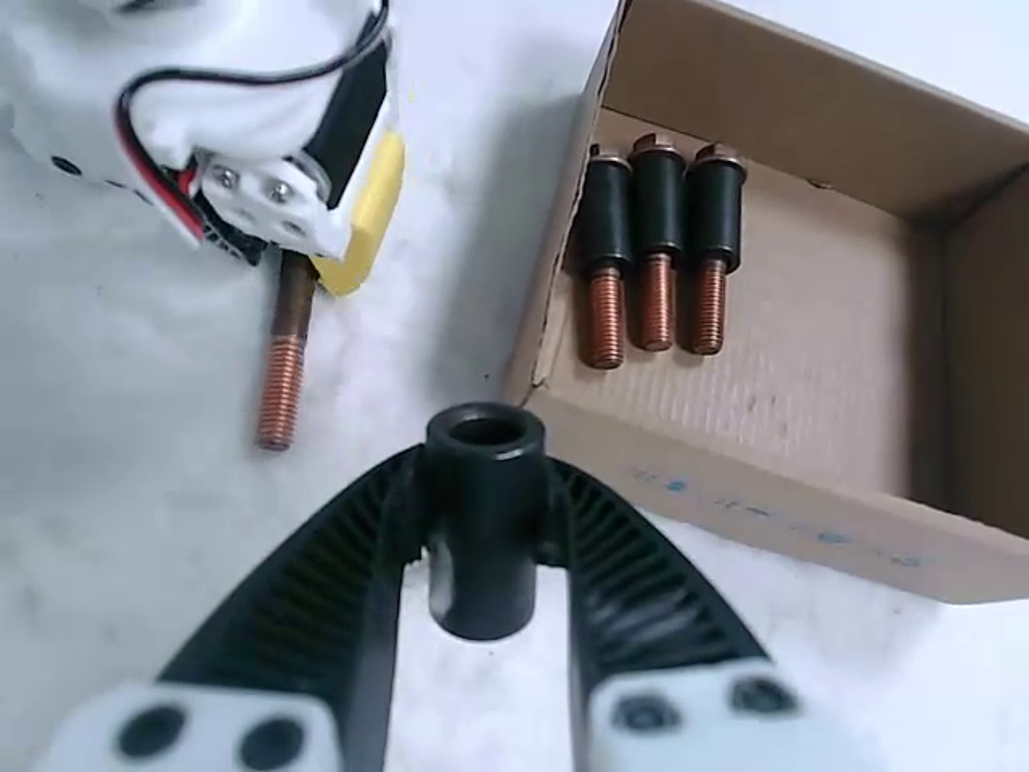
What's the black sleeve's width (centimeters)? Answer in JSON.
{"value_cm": 1.9}
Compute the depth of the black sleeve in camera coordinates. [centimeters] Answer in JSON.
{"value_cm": 11.8}
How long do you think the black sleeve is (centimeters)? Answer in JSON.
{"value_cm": 4.1}
